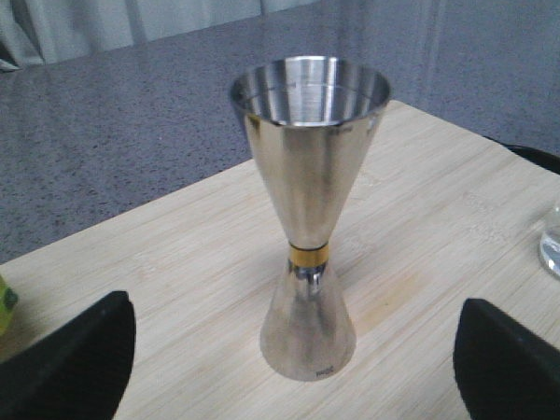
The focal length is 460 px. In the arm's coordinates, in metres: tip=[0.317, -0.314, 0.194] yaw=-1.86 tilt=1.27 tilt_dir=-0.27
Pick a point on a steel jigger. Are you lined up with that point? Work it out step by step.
Steel jigger: at (310, 111)
Where the gripper would land if lowered vertically: below the picture
Error right in the picture: about 0.005 m
Error up in the picture: about 0.062 m
Picture right, in the arm's axes = (cos(yaw), sin(yaw)) = (cos(-1.86), sin(-1.86)) = (-0.285, -0.958)
Picture up, in the arm's axes = (-sin(yaw), cos(yaw)) = (0.958, -0.285)
Move = error right * picture right + error up * picture up = 0.005 * (-0.285, -0.958) + 0.062 * (0.958, -0.285) = (0.058, -0.022) m
Target = tip + move = (0.317, -0.314) + (0.058, -0.022) = (0.375, -0.336) m
Length of the move = sqrt(0.058^2 + (-0.022)^2) = 0.062 m
Lined up (within 0.02 m)? 0.062 >= 0.02, so no
